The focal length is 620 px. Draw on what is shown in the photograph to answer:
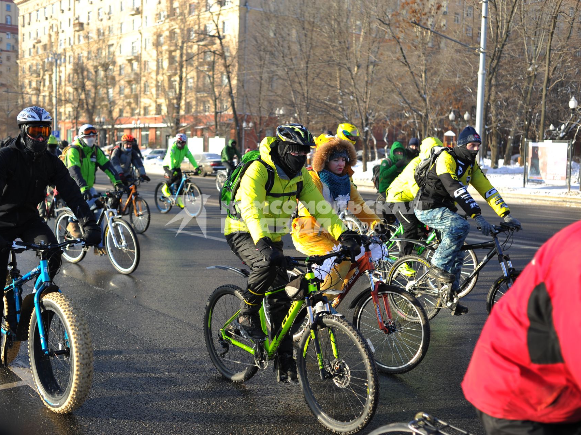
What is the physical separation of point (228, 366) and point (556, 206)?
16420 mm

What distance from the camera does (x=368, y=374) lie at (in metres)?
3.37

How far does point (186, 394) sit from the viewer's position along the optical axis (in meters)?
4.22

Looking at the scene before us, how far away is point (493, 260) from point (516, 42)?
27446 mm

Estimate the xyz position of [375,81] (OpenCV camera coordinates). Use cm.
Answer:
(476, -766, 3481)

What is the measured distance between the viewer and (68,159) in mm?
9505

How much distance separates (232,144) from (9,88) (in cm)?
5831

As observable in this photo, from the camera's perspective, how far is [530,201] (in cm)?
2050

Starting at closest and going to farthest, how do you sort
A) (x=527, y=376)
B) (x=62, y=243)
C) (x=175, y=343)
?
(x=527, y=376) → (x=62, y=243) → (x=175, y=343)

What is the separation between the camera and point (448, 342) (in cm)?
545

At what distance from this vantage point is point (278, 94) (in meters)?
39.7

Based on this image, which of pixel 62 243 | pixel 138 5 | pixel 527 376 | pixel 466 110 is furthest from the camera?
pixel 138 5

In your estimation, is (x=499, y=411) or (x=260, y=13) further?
(x=260, y=13)

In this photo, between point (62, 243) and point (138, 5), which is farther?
point (138, 5)

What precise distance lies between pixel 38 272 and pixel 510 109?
119ft

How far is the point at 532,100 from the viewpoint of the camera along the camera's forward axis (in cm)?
3511

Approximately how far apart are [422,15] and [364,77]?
5.60 meters

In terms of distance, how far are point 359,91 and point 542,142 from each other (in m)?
12.3

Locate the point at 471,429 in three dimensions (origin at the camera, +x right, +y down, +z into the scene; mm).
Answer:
(1081, 1268, 3690)

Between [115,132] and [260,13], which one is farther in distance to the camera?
[115,132]

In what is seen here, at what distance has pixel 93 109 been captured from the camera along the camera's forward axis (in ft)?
205

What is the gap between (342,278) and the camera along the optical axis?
5.04 m

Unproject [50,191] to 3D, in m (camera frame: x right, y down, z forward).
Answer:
(-4.88, -0.53, 12.61)
